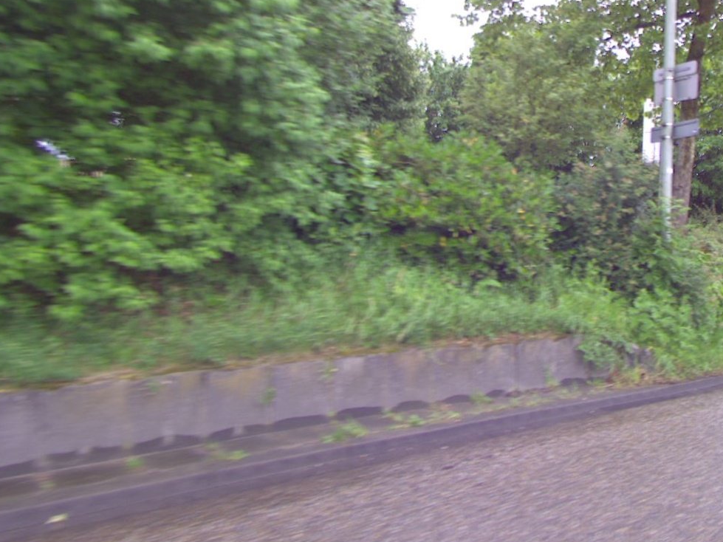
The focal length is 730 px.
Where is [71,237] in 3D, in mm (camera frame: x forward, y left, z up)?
(5116, 1866, 217)

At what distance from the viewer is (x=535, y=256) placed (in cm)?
822

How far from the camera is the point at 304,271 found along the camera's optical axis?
6884 mm

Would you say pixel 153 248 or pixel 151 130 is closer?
pixel 151 130

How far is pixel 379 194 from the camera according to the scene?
7715mm

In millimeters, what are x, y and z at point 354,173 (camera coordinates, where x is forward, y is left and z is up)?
(7668, 53, 973)

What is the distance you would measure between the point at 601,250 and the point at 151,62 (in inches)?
222

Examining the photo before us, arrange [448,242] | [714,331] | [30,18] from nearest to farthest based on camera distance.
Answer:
[30,18]
[448,242]
[714,331]

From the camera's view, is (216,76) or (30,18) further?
(216,76)

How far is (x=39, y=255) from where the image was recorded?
4.95m

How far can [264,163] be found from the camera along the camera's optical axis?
6176 mm

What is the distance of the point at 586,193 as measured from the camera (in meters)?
9.03

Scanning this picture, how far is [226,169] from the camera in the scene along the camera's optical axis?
6167 mm

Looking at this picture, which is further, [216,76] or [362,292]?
[362,292]

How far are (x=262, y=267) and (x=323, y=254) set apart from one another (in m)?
0.82

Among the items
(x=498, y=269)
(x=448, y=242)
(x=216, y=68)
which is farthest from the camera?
(x=498, y=269)

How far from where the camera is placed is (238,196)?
6.25 m

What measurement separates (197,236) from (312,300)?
1.05 metres

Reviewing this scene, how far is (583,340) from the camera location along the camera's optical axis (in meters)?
7.40

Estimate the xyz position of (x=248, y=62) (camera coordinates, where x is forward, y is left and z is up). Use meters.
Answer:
(5.38, 0.79, 1.44)

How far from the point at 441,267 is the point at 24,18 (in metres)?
4.21

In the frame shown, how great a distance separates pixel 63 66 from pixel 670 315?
668 centimetres

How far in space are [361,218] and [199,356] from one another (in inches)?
103
